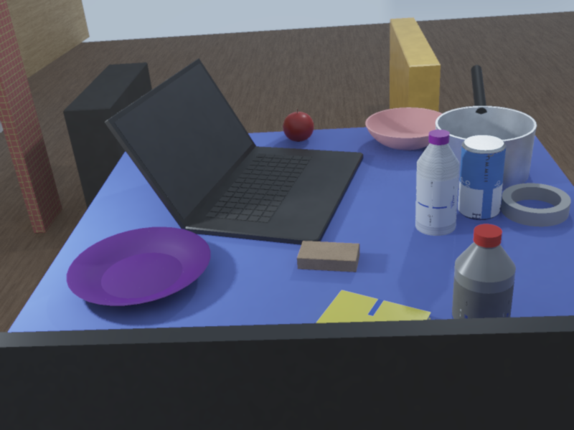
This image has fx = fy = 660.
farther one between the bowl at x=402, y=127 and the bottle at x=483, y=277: the bowl
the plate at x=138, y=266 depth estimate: 99.7 centimeters
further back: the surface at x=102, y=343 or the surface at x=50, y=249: the surface at x=50, y=249
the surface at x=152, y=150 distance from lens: 108.0 centimeters
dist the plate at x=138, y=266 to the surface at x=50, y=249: 166.6 centimeters
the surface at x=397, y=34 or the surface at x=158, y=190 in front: the surface at x=158, y=190
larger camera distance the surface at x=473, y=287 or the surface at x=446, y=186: the surface at x=446, y=186
